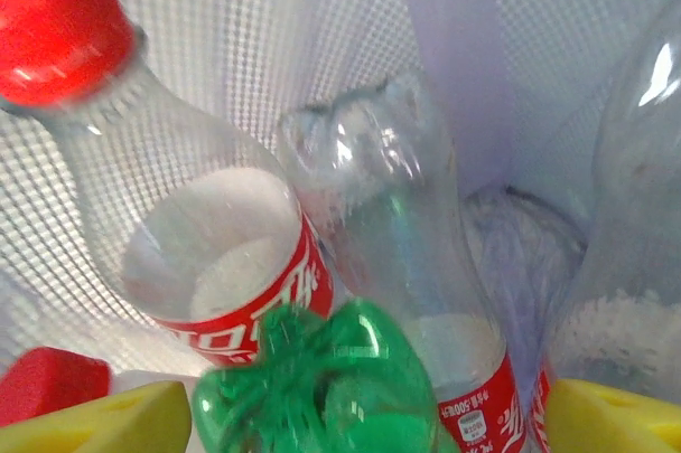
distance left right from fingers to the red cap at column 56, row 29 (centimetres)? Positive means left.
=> +5.3
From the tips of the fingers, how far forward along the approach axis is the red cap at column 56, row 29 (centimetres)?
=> 1.4
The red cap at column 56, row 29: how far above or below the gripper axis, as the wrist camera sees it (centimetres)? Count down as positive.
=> -7.2
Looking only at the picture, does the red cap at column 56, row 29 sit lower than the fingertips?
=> no
